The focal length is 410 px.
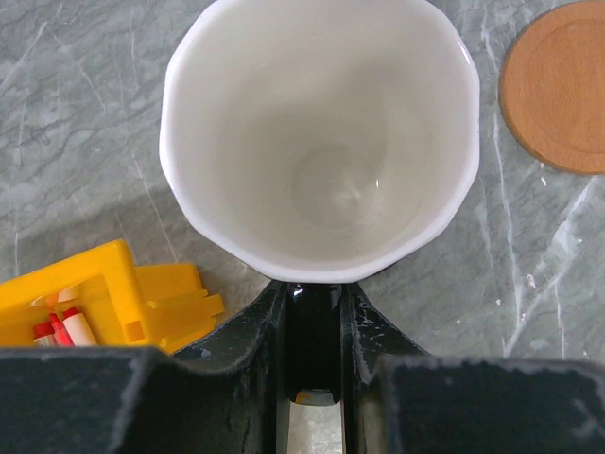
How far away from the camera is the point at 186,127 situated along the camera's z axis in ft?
0.380

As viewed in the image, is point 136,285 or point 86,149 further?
point 86,149

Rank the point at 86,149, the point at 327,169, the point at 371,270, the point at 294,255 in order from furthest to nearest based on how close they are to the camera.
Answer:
the point at 86,149
the point at 327,169
the point at 294,255
the point at 371,270

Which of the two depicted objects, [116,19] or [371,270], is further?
[116,19]

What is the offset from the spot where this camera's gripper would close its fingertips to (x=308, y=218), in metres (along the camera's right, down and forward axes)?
(-0.003, -0.022, 0.036)

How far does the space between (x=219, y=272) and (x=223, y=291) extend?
11 millimetres

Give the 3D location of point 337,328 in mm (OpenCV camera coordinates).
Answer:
(10, 29, 116)

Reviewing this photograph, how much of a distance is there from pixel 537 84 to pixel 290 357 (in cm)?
19.2

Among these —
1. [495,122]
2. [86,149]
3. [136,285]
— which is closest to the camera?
[136,285]

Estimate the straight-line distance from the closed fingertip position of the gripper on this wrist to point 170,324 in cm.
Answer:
6.6

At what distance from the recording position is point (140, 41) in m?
0.250

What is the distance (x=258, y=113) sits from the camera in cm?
14.3

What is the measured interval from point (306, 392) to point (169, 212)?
0.508 ft

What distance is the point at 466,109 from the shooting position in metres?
0.101

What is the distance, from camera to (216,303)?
8.56 inches

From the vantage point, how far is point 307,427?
0.713 feet

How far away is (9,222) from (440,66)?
0.860ft

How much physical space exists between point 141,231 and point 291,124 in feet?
0.419

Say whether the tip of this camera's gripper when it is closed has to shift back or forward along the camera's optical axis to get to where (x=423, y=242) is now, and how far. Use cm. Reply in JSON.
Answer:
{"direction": "back", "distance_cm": 5.2}

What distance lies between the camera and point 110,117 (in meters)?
0.250

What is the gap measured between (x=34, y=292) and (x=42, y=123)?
140 millimetres

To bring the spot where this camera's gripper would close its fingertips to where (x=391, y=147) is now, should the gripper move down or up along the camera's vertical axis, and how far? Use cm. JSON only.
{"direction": "up", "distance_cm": 4.9}

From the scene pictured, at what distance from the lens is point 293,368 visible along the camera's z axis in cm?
10.5

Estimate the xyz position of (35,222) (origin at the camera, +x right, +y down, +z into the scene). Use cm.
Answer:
(-15.8, -0.2, 25.4)

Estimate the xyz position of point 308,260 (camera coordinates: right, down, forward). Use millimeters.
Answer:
(2, 9, 114)

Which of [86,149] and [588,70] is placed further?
[86,149]

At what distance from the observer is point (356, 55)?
0.131m
